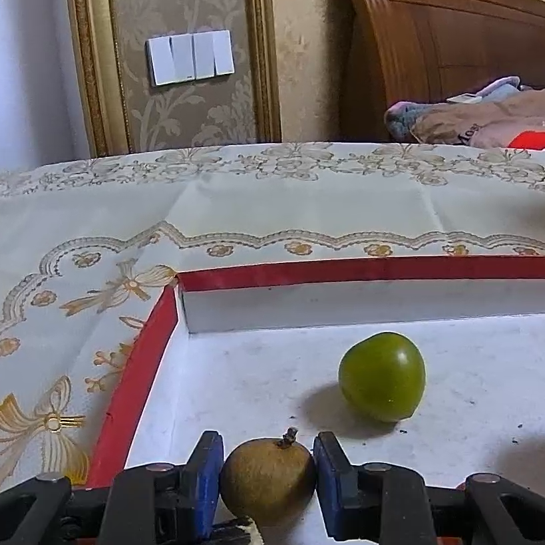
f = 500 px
Weighing the green tomato at pixel x=380, y=372 against the bed headboard for camera distance, the nearer is the green tomato.
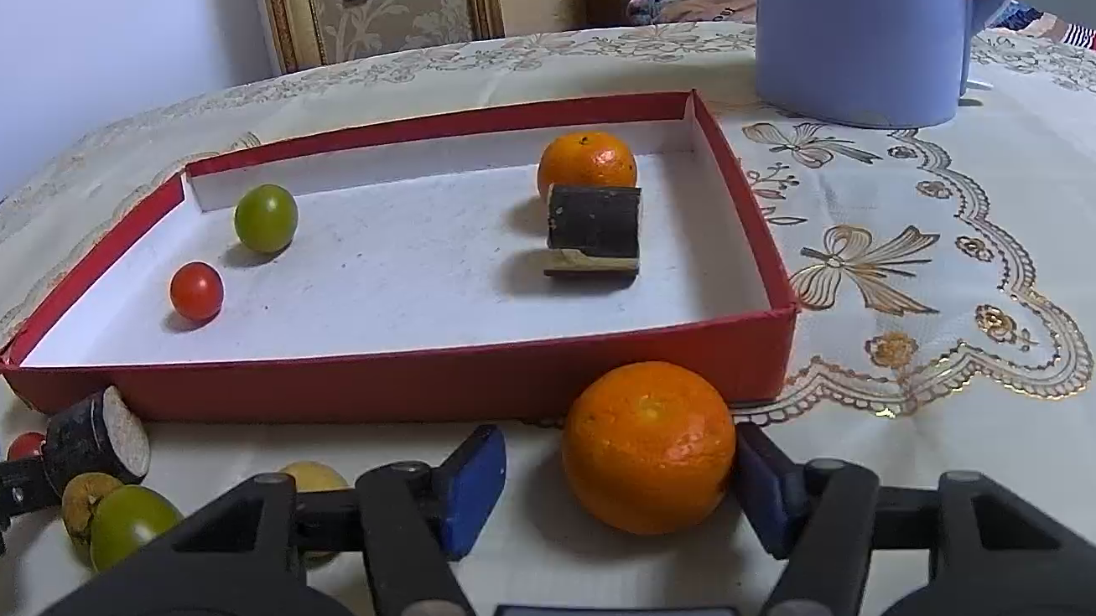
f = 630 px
Weighing the green fruit at pixel x=264, y=214 against the orange at pixel x=646, y=448 for camera distance, the nearer is the orange.
